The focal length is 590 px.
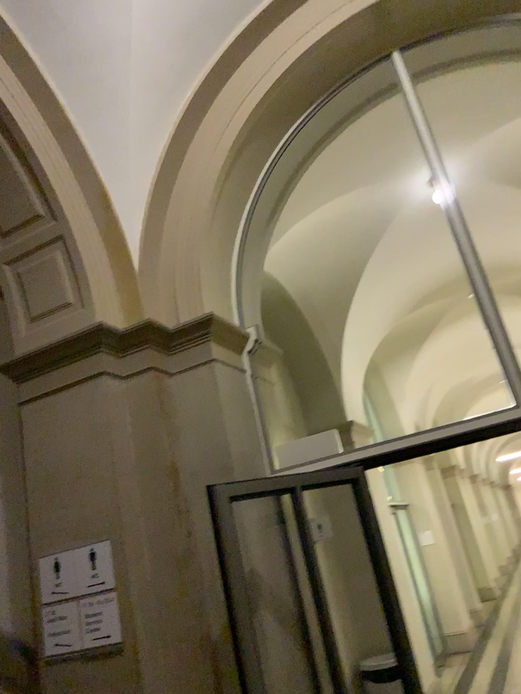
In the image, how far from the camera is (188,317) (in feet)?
10.3

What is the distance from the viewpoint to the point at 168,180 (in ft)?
10.8

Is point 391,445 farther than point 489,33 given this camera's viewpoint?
No

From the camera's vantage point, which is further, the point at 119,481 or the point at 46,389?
the point at 46,389

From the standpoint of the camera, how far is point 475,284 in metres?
2.91

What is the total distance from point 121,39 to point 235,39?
27.0 inches

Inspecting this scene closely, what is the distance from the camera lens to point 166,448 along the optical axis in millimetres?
2923

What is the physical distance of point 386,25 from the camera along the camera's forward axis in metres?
3.30

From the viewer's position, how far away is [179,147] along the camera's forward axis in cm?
334

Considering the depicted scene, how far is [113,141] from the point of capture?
10.3 ft

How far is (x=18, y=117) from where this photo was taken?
2.98 m

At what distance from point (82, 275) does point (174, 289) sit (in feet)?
1.58

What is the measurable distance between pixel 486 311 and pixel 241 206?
155cm

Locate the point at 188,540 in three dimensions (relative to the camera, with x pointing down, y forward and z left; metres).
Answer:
(0.90, 2.77, 0.34)

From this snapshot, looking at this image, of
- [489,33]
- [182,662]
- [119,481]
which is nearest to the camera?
[182,662]

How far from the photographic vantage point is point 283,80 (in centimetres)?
332

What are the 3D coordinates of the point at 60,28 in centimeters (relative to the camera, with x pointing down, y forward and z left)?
(-157, 290, 98)

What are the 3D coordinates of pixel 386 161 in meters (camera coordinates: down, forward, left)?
(-1.56, 4.97, -1.06)

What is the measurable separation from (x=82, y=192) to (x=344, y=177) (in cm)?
250

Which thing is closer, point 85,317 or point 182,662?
point 182,662

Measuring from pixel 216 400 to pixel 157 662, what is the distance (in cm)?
120

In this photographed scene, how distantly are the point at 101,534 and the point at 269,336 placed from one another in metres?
1.70

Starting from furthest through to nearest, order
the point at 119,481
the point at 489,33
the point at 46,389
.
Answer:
the point at 489,33 → the point at 46,389 → the point at 119,481
